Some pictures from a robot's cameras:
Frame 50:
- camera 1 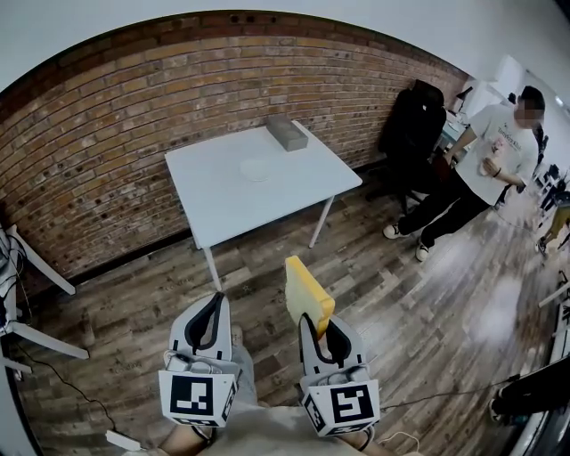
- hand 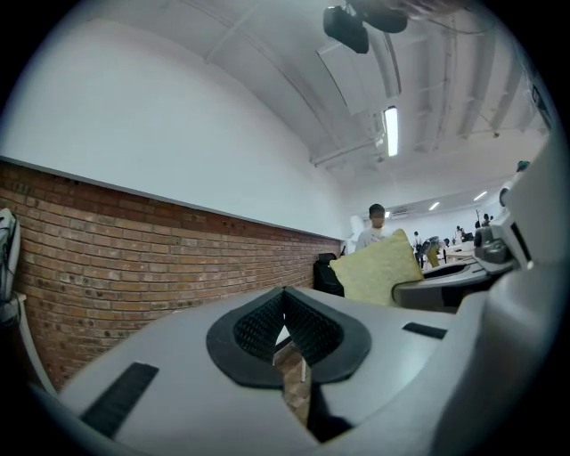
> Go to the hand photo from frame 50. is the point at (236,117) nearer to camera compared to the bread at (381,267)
No
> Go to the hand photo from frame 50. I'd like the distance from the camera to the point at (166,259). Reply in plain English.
Maybe 63.8 centimetres.
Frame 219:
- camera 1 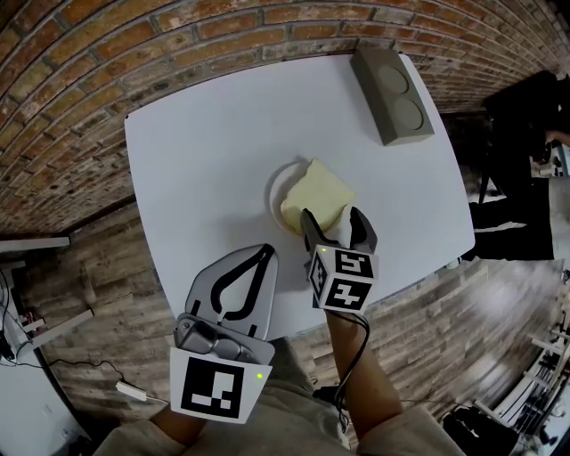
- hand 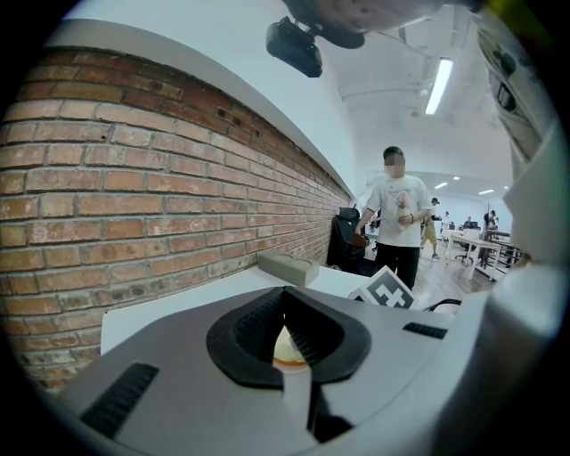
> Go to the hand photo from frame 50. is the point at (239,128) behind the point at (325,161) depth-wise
No
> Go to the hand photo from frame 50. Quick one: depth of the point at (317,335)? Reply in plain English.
I'd say 6.8 centimetres.
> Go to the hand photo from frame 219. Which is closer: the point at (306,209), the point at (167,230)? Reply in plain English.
The point at (167,230), it seems.
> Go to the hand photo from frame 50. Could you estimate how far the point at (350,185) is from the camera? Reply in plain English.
The point at (350,185) sits about 353.2 centimetres away.
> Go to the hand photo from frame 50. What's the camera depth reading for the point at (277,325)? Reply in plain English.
The depth is 9.2 centimetres.
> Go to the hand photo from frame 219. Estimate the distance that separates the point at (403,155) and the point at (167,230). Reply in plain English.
roughly 158.4 centimetres
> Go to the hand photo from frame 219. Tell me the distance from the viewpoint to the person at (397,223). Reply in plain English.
Depth: 92.3 centimetres.
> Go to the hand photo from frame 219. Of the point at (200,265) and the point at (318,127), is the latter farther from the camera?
Yes
